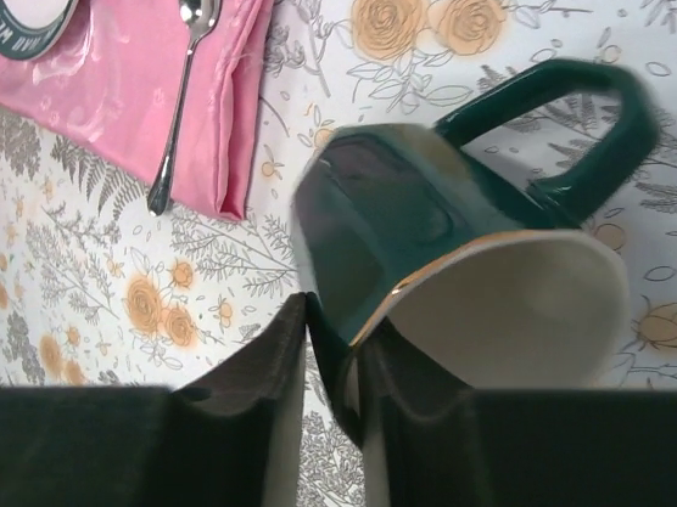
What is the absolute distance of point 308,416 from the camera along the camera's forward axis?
0.281m

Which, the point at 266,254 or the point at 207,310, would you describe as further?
the point at 207,310

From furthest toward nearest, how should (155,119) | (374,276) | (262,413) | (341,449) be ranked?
(155,119)
(341,449)
(374,276)
(262,413)

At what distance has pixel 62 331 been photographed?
434 millimetres

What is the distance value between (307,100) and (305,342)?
0.519 feet

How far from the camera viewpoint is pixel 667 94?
0.164m

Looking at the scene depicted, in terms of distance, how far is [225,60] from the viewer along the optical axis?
9.44 inches

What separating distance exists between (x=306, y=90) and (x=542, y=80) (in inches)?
4.76

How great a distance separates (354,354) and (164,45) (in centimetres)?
26.7

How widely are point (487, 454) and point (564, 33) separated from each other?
7.46 inches

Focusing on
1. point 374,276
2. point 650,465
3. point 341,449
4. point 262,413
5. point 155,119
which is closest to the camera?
point 650,465

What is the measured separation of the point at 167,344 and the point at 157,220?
3.57 inches

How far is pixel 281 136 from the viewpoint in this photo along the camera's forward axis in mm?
261

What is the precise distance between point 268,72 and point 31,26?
24.2cm

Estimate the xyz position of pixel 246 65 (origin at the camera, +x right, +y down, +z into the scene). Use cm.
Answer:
(-4.8, -9.9, 24.8)

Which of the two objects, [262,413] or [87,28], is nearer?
[262,413]

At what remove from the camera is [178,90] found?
0.971 feet

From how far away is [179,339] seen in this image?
13.34 inches

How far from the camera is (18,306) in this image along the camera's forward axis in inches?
18.83

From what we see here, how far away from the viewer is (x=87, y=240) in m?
0.389

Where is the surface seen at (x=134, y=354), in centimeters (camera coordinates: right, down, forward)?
(-15.9, 7.9, 37.3)

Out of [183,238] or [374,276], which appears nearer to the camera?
[374,276]

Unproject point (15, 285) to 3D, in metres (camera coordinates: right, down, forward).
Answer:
(-0.325, 0.032, 0.476)
